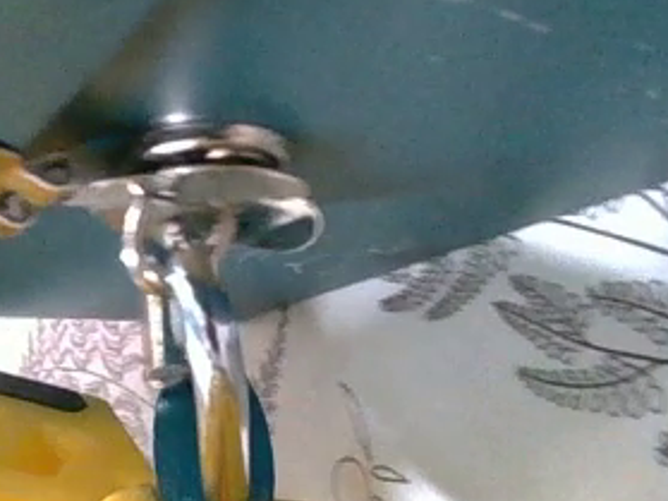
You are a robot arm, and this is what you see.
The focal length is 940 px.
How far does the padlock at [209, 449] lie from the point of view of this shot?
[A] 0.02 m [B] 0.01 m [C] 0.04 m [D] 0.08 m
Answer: D
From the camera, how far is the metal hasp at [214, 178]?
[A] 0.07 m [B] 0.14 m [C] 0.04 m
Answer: A
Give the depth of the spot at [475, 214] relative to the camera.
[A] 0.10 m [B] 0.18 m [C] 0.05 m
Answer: A
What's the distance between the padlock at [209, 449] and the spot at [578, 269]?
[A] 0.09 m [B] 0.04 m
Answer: B
